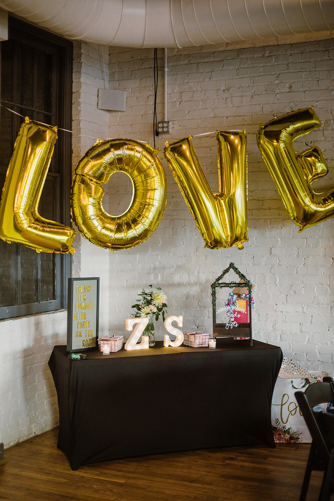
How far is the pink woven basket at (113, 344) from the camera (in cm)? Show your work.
Opposite edges: (98, 342), (123, 342)
True size ≈ 16.0 cm
Size in the image = 123 − 98 = 25 px
Focal length ≈ 450 px
Depth = focal length × true size / size in the image = 450 × 16.0 / 25 = 288.0 cm
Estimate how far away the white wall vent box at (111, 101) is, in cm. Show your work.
Opposite edges: (97, 99), (126, 99)
True size ≈ 22.9 cm
Size in the image = 126 − 97 = 29 px
Depth = focal length × true size / size in the image = 450 × 22.9 / 29 = 355.3 cm
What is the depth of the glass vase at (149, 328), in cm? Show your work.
Opposite edges: (149, 313), (149, 346)
True size ≈ 22.2 cm
Size in the image = 346 − 313 = 33 px
Depth = focal length × true size / size in the image = 450 × 22.2 / 33 = 302.7 cm
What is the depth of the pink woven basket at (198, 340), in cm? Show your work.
Opposite edges: (183, 339), (209, 339)
True size ≈ 17.0 cm
Size in the image = 209 − 183 = 26 px
Depth = focal length × true size / size in the image = 450 × 17.0 / 26 = 294.2 cm
